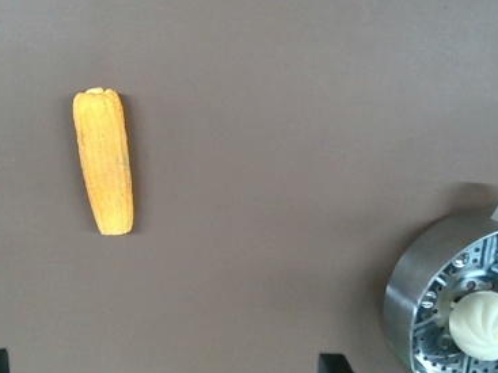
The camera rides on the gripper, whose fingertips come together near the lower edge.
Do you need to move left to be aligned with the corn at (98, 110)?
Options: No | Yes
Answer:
Yes
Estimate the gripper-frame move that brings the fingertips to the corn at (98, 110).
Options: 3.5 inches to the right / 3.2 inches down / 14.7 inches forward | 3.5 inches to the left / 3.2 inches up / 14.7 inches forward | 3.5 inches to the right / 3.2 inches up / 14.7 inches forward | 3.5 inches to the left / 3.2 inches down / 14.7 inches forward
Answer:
3.5 inches to the left / 3.2 inches up / 14.7 inches forward
